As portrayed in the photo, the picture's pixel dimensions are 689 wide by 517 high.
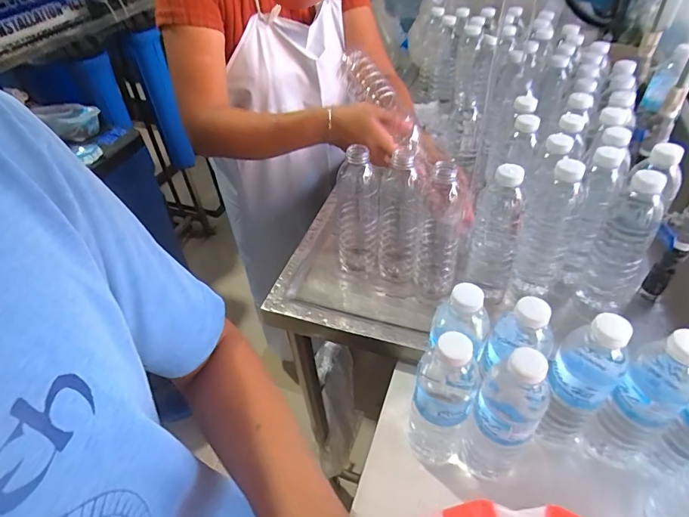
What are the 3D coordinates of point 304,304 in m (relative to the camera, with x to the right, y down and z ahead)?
(-0.060, 0.070, 0.643)

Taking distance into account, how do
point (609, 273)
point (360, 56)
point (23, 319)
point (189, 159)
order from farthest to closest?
point (189, 159), point (360, 56), point (609, 273), point (23, 319)

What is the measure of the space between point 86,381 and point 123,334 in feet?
0.212

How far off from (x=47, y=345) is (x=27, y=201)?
0.239 feet

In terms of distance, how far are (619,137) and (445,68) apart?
59.1cm

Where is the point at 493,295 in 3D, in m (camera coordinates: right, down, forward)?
(0.220, 0.054, 0.626)

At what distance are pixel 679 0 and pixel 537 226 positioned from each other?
2.808ft

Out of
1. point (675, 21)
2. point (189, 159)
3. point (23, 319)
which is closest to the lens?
point (23, 319)

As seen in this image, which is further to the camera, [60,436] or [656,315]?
[656,315]

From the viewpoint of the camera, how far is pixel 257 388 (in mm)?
325

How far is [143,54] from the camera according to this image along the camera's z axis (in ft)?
4.524

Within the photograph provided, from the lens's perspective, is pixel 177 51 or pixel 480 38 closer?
pixel 177 51

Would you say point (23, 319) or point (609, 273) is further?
point (609, 273)

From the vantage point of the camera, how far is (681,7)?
1015 mm

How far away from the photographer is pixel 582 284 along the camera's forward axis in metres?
0.617

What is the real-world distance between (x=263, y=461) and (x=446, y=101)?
1.026m

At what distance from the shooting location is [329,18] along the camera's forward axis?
76.1cm

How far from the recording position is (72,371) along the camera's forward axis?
198 millimetres

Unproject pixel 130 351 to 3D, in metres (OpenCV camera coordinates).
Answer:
(-0.138, 0.060, 0.274)

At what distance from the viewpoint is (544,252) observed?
1.927 ft

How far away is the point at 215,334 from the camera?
13.88 inches

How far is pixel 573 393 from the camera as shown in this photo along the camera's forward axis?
43.3 centimetres

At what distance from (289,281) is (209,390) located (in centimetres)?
34.1
